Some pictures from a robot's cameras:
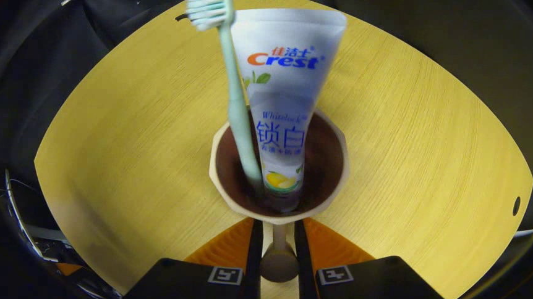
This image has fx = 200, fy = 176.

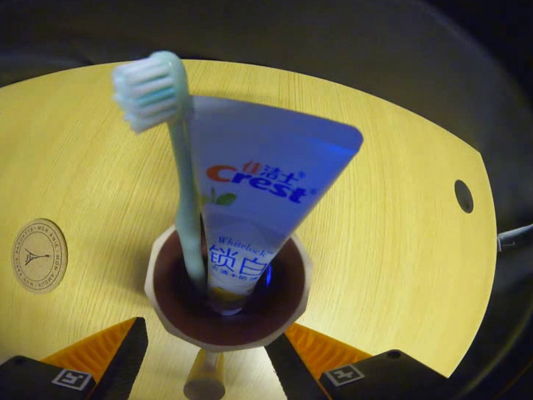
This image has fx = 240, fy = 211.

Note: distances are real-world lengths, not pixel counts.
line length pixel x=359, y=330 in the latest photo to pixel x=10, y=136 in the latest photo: 0.565 metres
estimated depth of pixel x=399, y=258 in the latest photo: 0.226 metres
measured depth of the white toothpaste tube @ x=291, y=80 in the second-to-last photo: 0.071 metres
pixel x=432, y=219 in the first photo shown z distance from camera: 0.193 metres
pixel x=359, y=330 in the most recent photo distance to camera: 0.193 metres
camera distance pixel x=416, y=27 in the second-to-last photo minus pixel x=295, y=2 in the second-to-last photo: -0.118 metres
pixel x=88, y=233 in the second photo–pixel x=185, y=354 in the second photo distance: 0.163 metres
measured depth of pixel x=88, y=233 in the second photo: 0.179 metres
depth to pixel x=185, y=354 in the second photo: 0.159 metres
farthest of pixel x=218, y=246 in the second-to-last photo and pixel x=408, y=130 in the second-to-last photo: Pixel x=408, y=130 in the second-to-last photo
